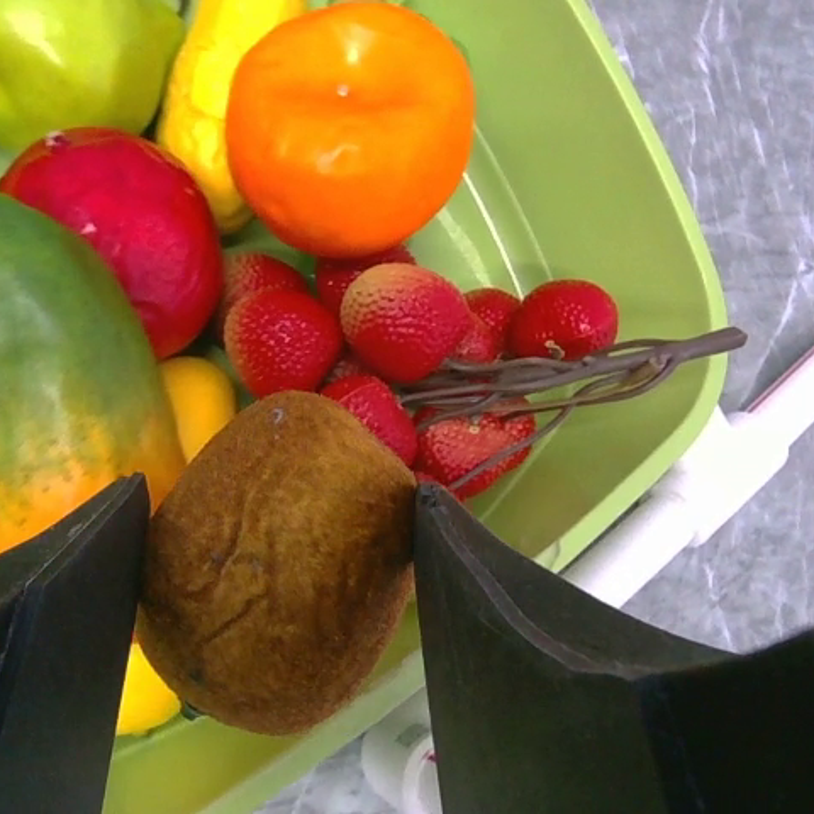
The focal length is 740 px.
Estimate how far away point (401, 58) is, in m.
0.22
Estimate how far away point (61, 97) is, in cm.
23.2
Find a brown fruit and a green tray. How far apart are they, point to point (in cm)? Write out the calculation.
Brown fruit: at (280, 533), depth ≈ 12.5 cm
Green tray: at (570, 207), depth ≈ 30.9 cm
Offset in the image plane ≈ 15.6 cm
Depth offset = 30.9 - 12.5 = 18.4 cm
Total distance = √(offset in the image plane² + depth offset²) = √(15.6² + 18.4²) = 24.1 cm
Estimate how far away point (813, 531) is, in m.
0.38
